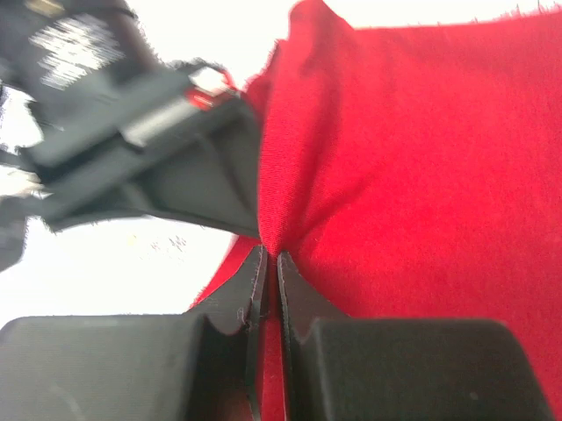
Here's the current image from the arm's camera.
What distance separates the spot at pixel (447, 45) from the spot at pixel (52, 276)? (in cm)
Straight line: 29.6 cm.

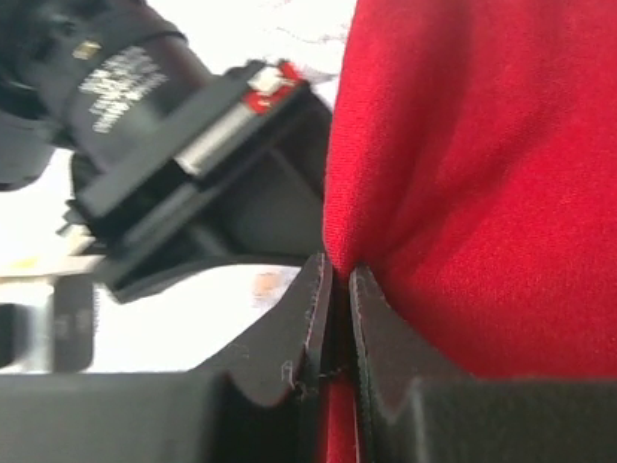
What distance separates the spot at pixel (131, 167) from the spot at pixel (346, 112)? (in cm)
Straight line: 8.3 cm.

